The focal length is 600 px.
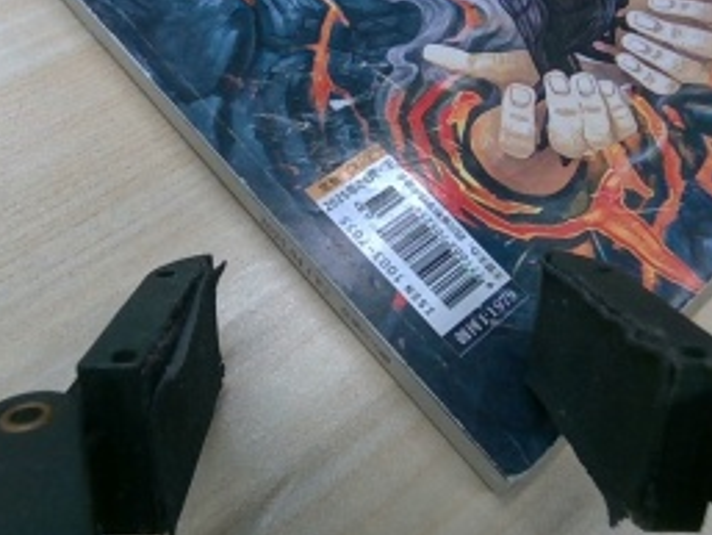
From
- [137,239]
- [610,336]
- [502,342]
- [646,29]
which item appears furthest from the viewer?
[646,29]

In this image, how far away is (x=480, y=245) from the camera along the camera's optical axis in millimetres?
111

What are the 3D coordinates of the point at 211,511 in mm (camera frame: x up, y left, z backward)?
(-40, 24, -98)

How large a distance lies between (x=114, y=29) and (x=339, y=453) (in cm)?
10.5

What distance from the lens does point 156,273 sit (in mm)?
89

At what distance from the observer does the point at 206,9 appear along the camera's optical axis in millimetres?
134

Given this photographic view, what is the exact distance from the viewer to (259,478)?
0.101m

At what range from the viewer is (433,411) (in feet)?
0.348

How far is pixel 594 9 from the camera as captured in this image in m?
0.139

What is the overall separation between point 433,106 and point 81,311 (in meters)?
0.077

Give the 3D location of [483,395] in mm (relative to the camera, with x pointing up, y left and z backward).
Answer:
(-20, -20, -97)

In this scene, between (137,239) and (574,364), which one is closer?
(574,364)

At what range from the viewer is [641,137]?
119mm

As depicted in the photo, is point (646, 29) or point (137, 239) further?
point (646, 29)

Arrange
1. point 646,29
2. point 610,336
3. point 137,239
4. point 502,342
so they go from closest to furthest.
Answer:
point 610,336
point 502,342
point 137,239
point 646,29

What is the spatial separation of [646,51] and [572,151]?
39mm

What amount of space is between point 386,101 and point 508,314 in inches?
1.86

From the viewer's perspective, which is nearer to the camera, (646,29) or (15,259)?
(15,259)

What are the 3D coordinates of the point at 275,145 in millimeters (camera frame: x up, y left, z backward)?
(24, 16, -120)

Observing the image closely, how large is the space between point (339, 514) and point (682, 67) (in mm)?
116

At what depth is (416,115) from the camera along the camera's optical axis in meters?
0.115

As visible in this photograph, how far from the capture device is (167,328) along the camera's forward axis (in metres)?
0.076

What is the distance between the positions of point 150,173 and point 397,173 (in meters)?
0.052
